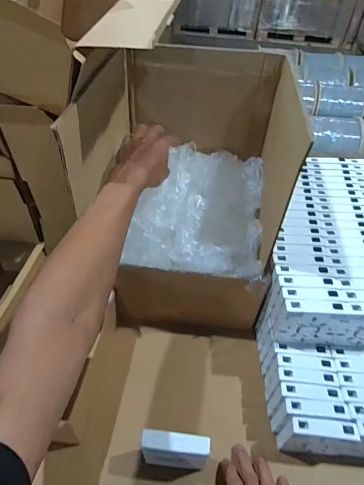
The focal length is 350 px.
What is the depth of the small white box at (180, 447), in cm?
46.0
